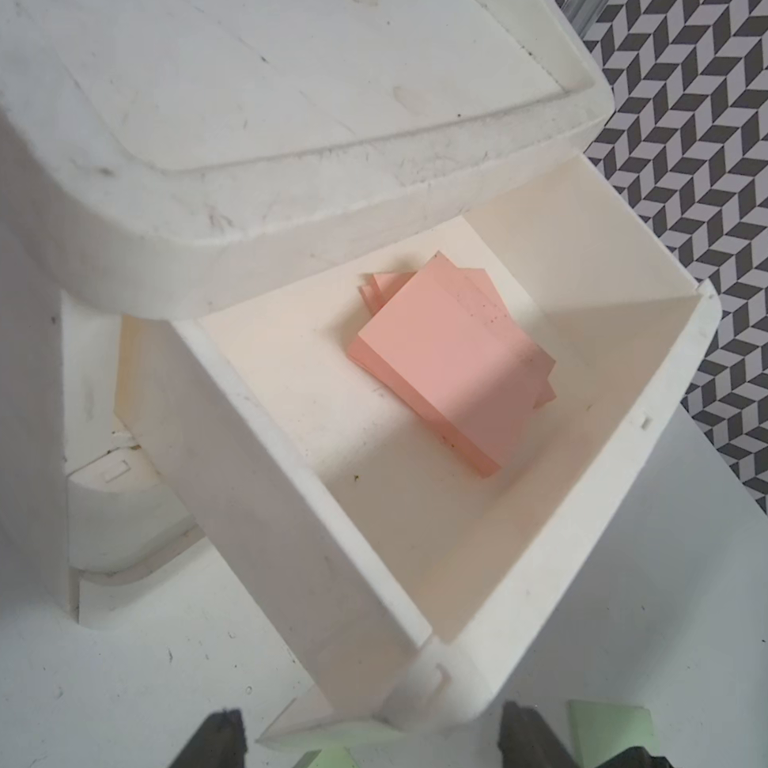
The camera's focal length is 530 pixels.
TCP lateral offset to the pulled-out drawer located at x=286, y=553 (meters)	left: 0.015
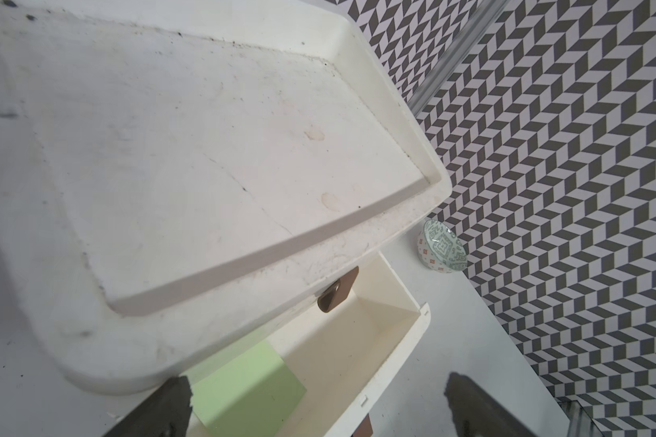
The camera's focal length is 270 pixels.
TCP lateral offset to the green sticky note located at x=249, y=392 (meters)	left: 0.049
